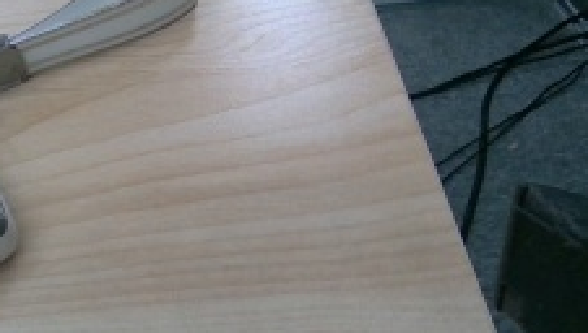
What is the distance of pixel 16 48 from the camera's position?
0.594ft

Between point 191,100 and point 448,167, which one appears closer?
point 191,100

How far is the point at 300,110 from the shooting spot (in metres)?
0.18

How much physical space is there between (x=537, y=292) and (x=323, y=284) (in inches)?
2.35

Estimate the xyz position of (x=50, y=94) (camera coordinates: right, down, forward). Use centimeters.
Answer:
(-8.4, -2.5, 18.5)

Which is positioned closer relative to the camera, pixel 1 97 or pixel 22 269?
pixel 22 269

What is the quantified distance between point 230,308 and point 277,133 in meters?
0.06

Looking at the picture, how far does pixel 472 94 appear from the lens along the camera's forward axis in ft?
3.75

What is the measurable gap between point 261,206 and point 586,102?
3.664 feet

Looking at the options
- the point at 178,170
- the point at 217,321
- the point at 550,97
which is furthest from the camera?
the point at 550,97

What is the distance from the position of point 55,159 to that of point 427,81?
107.0cm

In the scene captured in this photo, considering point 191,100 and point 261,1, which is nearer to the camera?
point 191,100

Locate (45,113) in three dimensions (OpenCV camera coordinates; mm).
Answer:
(-83, -18, 179)

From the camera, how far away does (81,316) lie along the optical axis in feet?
0.43

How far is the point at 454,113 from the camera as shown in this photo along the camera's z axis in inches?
43.81

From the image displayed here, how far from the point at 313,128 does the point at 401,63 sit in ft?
3.52

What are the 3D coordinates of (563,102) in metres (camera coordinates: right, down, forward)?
(0.482, -0.116, 1.131)

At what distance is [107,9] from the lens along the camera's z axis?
192 mm

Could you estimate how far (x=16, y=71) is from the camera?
0.607ft

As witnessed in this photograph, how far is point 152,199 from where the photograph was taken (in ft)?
0.51

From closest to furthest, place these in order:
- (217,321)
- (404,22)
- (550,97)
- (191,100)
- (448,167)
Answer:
1. (217,321)
2. (191,100)
3. (448,167)
4. (550,97)
5. (404,22)

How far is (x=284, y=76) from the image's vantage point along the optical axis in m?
0.19

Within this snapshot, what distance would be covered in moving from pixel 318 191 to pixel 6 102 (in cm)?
11.2
